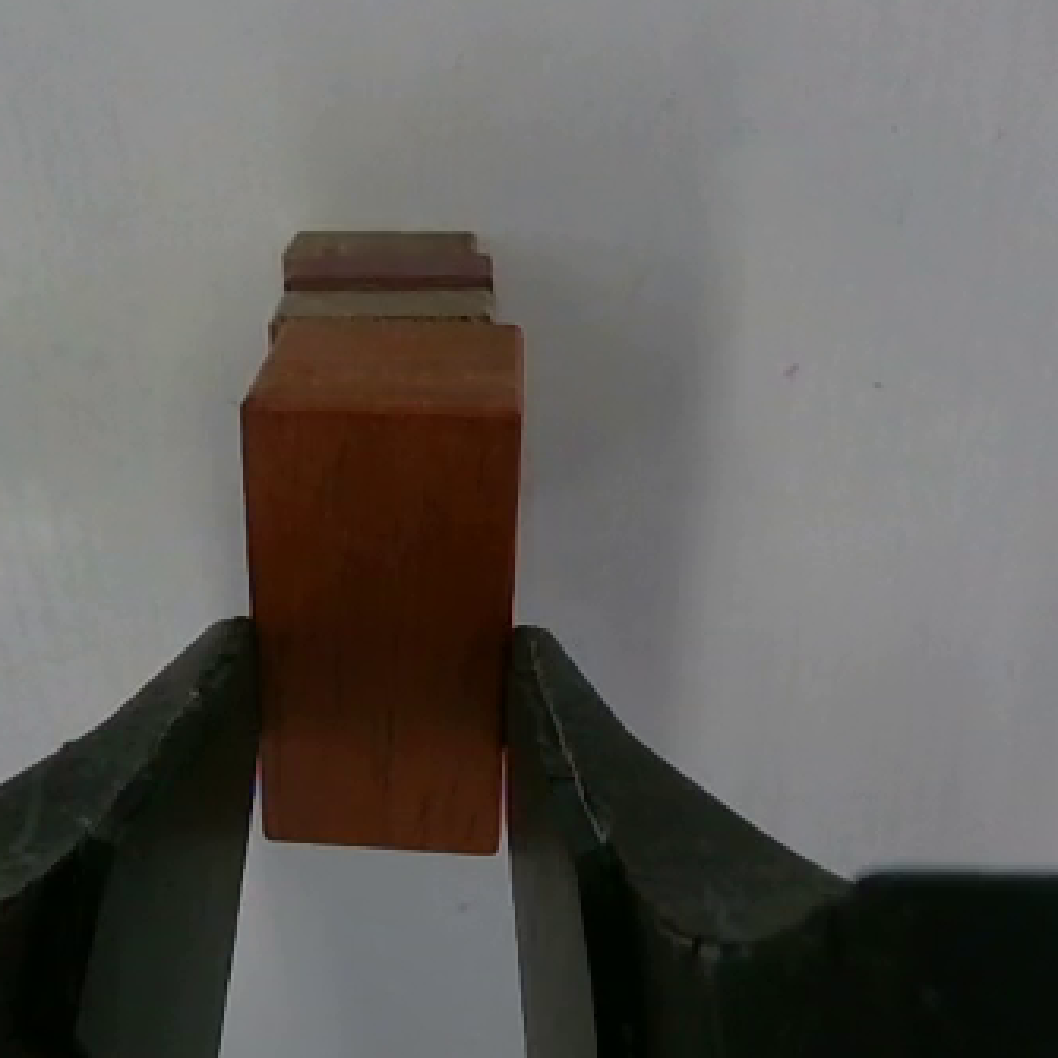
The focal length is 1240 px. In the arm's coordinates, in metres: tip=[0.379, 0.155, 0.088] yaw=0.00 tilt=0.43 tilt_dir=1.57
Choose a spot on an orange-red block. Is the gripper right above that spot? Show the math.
Orange-red block: at (383, 573)
Spot straight below the gripper: (380, 652)
Gap right in the picture ≈ 0.001 m
Gap up in the picture ≈ 0.011 m
Picture right, in the arm's axes = (cos(yaw), sin(yaw)) = (cos(0.00), sin(0.00)) = (1.000, 0.000)
Picture up, in the arm's axes = (-sin(yaw), cos(yaw)) = (0.000, 1.000)
Move = gap right × picture right + gap up × picture up = 0.001 × (1.000, 0.000) + 0.011 × (0.000, 1.000) = (0.001, 0.011) m
Goal = tip + move = (0.379, 0.155) + (0.001, 0.011) = (0.380, 0.166) m
Distance to move = √(0.001² + 0.011²) = 0.011 m
Lined up (within 0.02 m)? 0.011 < 0.02, so yes
